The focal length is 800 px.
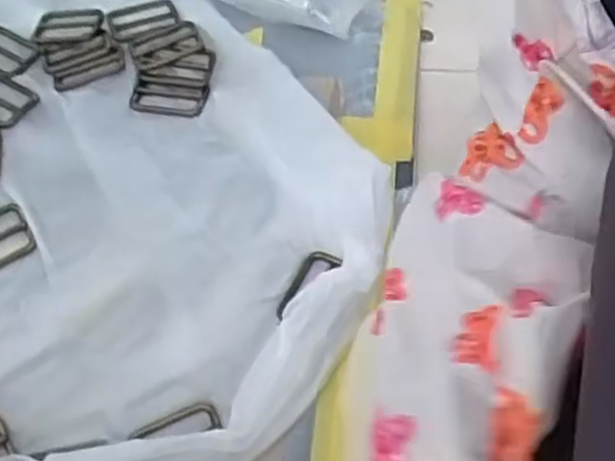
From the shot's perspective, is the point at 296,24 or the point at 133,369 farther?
the point at 296,24

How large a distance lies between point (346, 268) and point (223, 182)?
96mm

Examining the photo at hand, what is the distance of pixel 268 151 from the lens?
1.474ft

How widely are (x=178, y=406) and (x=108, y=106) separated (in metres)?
0.185

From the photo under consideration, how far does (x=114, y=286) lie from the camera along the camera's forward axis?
417 millimetres

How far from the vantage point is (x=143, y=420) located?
384 mm

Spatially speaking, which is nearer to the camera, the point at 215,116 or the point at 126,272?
the point at 126,272

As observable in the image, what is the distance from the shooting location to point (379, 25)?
20.04 inches

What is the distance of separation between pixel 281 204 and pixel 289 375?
0.096m

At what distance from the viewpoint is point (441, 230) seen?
30.2cm

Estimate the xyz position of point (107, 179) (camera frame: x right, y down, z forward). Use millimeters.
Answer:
(-109, -28, 446)

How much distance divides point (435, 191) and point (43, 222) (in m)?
0.226

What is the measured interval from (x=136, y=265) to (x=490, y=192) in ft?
0.657

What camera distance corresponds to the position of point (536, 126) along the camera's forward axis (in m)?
0.296

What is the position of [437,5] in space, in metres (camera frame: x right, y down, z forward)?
(0.087, -0.150, 0.529)

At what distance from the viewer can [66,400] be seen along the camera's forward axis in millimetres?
392

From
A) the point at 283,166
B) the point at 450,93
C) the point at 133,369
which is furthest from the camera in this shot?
the point at 450,93

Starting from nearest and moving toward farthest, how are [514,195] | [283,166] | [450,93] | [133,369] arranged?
[514,195], [133,369], [283,166], [450,93]

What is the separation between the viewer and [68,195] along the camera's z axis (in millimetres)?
442

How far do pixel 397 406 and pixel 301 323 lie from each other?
129mm

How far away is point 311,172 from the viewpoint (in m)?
0.436

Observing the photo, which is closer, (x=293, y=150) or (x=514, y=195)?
(x=514, y=195)

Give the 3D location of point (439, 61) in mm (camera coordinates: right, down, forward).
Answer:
(85, -109, 511)
